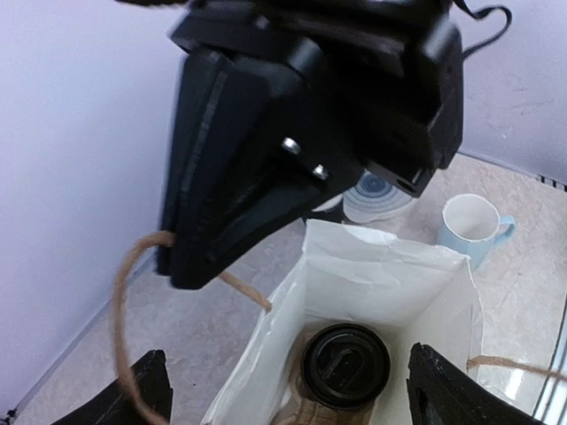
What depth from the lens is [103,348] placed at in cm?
48.6

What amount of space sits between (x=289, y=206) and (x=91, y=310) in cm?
64.3

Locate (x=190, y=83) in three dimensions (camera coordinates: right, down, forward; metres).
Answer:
(-0.027, -0.038, 0.084)

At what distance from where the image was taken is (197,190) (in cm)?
8.4

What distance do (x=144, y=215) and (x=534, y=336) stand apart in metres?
0.719

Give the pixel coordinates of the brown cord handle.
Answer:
(116, 310)

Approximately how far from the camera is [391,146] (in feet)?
0.313

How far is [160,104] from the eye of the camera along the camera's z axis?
540 millimetres

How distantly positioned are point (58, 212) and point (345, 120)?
1.796 feet

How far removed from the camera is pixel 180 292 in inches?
21.09

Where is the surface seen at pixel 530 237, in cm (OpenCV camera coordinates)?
(42.4, 4.3, 42.4)

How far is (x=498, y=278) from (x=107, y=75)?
717 millimetres

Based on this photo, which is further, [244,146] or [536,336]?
[536,336]

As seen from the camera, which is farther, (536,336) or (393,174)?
(536,336)

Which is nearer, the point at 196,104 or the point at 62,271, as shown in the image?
the point at 196,104

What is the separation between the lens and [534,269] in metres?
0.386

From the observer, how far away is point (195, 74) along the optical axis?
0.272 feet

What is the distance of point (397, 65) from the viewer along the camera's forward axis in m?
0.065
